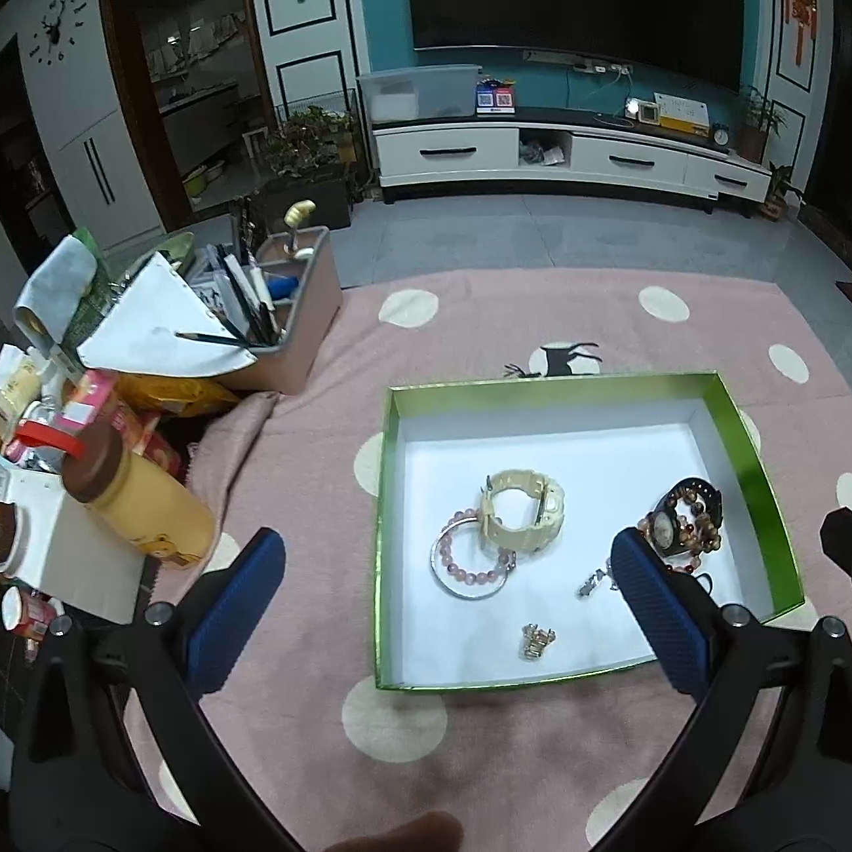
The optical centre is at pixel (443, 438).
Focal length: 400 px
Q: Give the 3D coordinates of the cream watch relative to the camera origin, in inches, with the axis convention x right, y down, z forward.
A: (2.2, 3.3, 10.1)
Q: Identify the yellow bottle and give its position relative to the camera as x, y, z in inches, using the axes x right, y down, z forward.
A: (-8.8, 2.1, 8.4)
